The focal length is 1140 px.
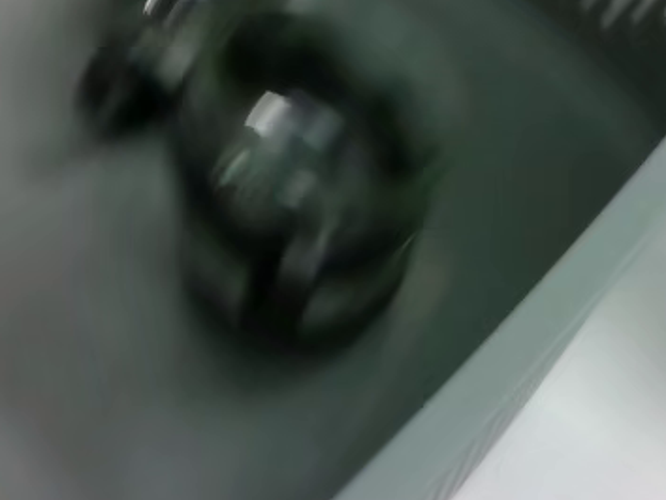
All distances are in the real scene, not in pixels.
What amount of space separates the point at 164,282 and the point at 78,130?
71mm

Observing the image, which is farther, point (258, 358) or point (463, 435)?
point (258, 358)

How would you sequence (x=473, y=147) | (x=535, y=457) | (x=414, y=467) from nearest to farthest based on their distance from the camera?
(x=414, y=467) < (x=535, y=457) < (x=473, y=147)

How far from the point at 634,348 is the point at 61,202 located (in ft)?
0.686

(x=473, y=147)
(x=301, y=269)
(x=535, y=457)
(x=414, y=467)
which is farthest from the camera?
(x=473, y=147)

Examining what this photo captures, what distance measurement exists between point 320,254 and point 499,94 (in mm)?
150

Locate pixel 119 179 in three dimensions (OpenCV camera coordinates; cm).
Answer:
(-7.6, -2.5, 41.5)

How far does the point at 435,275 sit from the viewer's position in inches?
16.13

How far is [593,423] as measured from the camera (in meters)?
0.389

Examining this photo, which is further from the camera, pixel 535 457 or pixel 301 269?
pixel 535 457

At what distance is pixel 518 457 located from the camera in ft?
1.244

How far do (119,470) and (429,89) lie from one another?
0.616 feet

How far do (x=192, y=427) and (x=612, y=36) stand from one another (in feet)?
0.674

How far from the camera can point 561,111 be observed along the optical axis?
0.445 m

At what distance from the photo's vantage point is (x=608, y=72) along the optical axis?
429 mm

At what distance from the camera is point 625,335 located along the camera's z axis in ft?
1.338

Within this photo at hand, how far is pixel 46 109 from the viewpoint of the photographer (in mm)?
427

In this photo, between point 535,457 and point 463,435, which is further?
point 535,457

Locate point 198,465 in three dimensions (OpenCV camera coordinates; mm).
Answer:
(-42, 68, 364)

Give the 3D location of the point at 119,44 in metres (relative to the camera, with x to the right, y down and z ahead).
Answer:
(-0.076, -0.073, 0.417)

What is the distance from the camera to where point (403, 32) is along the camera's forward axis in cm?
45.0

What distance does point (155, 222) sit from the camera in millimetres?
408

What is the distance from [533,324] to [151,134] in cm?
23.5
